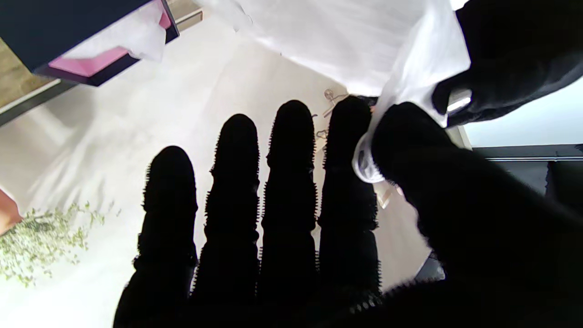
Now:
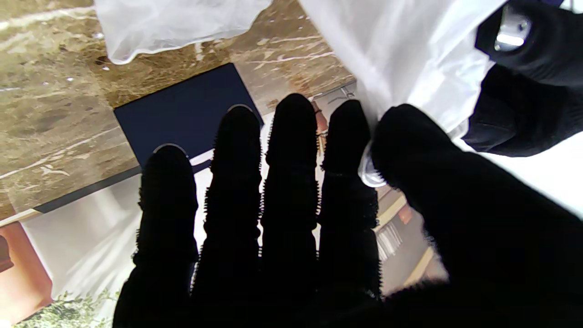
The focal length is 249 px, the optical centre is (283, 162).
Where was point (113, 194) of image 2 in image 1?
[52, 112]
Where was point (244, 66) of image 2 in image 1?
out of view
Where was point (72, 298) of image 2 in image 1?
[41, 214]
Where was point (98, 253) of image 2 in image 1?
[55, 172]
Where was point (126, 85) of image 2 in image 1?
out of view
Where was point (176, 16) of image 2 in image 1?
out of view
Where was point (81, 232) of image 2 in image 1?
[29, 152]
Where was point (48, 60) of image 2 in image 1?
out of view
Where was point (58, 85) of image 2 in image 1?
out of view
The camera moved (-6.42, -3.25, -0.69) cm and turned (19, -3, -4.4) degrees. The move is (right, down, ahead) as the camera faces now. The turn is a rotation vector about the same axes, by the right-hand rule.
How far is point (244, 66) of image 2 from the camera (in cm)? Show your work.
Same point in image 1: out of view, so can't triangulate
Estimated depth ≈ 29.1 cm
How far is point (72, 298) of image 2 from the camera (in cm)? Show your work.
Same point in image 1: (41, 214)
Lens distortion: small
With the camera's turn undone = (41, 214) rotated by (-19, 3, 4.4) degrees = (32, 284)
Disparity in x = 32 − 72 = -40 px
Pixels from centre = 32 − 283 = -251 px
Depth = (focal length × move right − pixels from centre × move ahead) ÷ disparity = (249 × (-6.42) − (-251) × (-0.69)) ÷ (-40) = (-1598.58 − 173.19) ÷ (-40) = -1771.77 ÷ (-40) = 44.3 cm
